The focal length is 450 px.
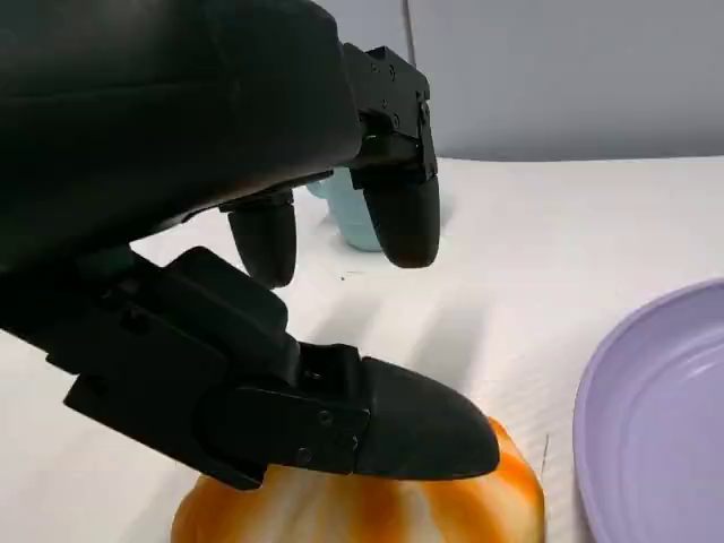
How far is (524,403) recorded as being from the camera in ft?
0.577

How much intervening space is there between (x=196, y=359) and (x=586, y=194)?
31.5 cm

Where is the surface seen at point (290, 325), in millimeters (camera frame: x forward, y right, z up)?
(254, -44, -30)

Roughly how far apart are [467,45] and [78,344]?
388mm

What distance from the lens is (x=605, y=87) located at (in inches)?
13.76

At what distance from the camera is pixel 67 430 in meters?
0.211

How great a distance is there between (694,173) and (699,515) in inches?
10.81

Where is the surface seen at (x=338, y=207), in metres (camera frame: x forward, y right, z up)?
(0.286, -0.019, 0.042)

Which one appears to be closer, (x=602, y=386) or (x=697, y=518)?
(x=697, y=518)

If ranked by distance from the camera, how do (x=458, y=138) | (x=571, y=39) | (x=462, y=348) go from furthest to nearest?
(x=458, y=138)
(x=571, y=39)
(x=462, y=348)

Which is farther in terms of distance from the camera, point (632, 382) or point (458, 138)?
point (458, 138)

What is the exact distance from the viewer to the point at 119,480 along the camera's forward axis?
0.180 metres

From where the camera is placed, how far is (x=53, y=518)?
171 millimetres

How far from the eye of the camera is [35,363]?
264 mm

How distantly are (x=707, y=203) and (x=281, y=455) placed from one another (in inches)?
12.18

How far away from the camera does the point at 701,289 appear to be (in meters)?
0.170

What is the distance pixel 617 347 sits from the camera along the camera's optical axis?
15.4 cm
